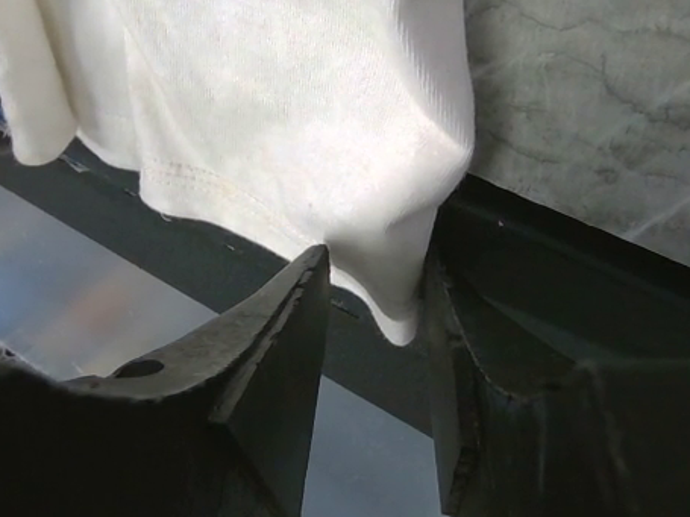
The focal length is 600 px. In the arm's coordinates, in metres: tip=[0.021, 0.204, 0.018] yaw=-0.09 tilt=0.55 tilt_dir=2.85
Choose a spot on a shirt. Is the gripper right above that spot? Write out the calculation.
Shirt: pixel (247, 26)
Spot straight below the gripper: (374, 261)
Offset right in the image ≈ -0.029 m
Offset up in the image ≈ 0.057 m
Image right, in the arm's axes = (cos(yaw), sin(yaw)) = (cos(-0.09), sin(-0.09)) = (0.996, -0.090)
Image up, in the arm's axes = (-sin(yaw), cos(yaw)) = (0.090, 0.996)
Move = offset right × image right + offset up × image up = -0.029 × (0.996, -0.090) + 0.057 × (0.090, 0.996) = (-0.024, 0.059) m
Goal = tip + move = (0.021, 0.204) + (-0.024, 0.059) = (-0.003, 0.263) m
Length of the move = √((-0.024)² + 0.059²) = 0.064 m
Lined up (within 0.02 m)? 0.064 ≥ 0.02, so no
